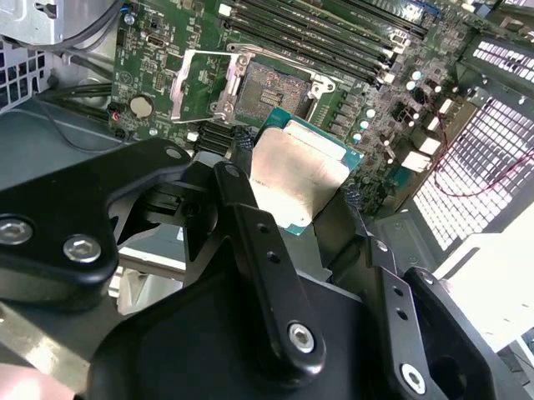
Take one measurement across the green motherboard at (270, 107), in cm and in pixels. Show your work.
Physical span ~ 32.2 cm
Edge pixels: (112, 107), (459, 107)
Span in the image = 459 - 112 = 347 px
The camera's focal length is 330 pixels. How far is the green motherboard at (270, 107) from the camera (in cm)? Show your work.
Distance = focal length * physical span / span in the image = 330 * 32.2 / 347 = 30.6 cm
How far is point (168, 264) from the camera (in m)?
0.228
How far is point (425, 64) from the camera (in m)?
0.289
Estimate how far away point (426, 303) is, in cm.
10.4
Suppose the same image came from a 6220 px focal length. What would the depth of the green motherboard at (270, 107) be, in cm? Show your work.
Distance = focal length * physical span / span in the image = 6220 * 32.2 / 347 = 577.2 cm
